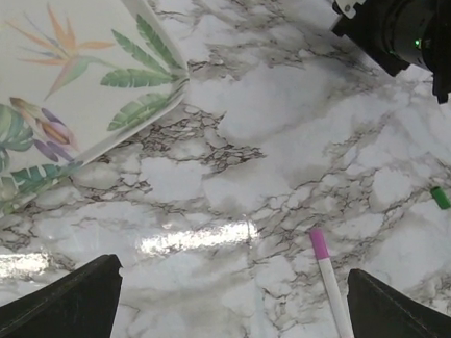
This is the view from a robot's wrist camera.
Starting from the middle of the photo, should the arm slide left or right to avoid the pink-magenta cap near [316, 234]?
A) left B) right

A

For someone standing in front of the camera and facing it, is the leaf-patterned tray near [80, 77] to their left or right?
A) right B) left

A

